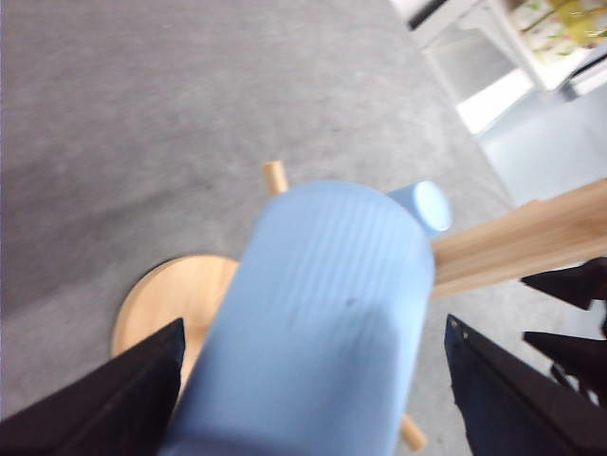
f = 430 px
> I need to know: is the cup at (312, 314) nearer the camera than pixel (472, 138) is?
Yes.
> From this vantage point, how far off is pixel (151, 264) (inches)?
14.0 inches.
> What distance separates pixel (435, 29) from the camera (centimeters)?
141.6 centimeters.
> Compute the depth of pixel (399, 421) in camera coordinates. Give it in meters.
0.112 meters.
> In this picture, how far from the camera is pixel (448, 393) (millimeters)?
524 millimeters.
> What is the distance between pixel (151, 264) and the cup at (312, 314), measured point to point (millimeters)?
281 millimeters.
